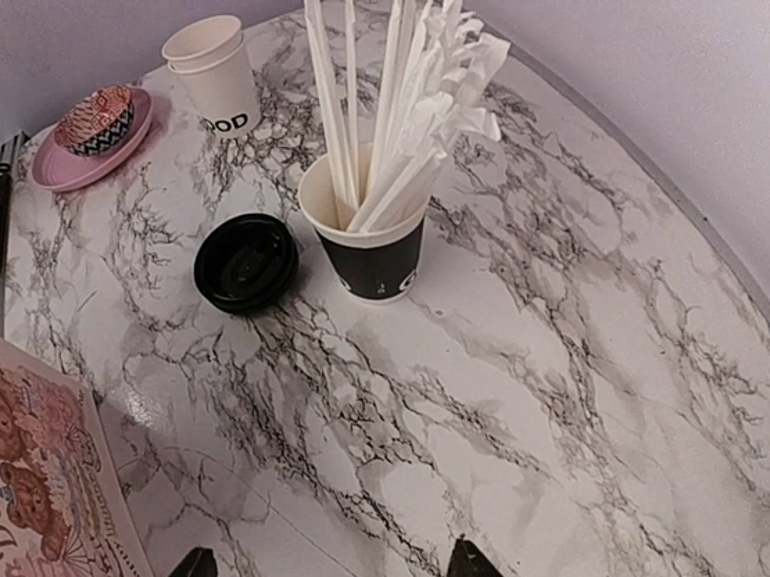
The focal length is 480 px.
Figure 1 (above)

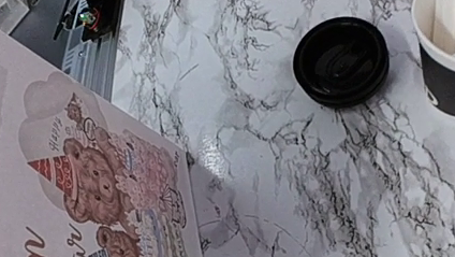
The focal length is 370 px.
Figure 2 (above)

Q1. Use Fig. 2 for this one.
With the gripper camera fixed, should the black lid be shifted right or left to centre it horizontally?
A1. left

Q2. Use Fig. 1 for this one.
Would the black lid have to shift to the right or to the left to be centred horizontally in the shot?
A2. right

